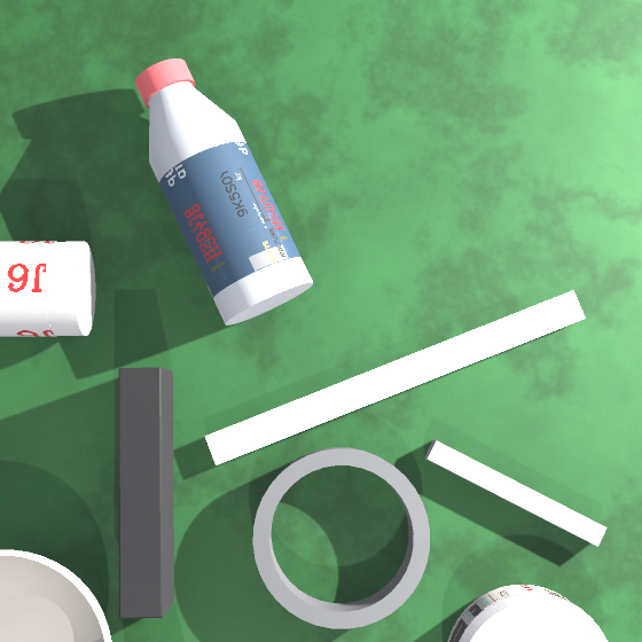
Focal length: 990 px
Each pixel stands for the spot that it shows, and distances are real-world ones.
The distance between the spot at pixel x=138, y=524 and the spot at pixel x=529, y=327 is 9 in.
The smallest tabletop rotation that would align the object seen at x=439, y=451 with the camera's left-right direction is 27°.
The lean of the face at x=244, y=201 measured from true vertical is 65°.
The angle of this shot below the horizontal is 84°.
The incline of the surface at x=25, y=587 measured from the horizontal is 41°.
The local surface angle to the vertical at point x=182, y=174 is 62°.
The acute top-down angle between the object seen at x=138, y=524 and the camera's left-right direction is 89°.
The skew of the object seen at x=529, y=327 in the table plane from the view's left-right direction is 22°.
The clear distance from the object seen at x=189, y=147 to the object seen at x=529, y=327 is 2 in.
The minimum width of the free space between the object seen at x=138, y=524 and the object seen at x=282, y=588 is 2 in.
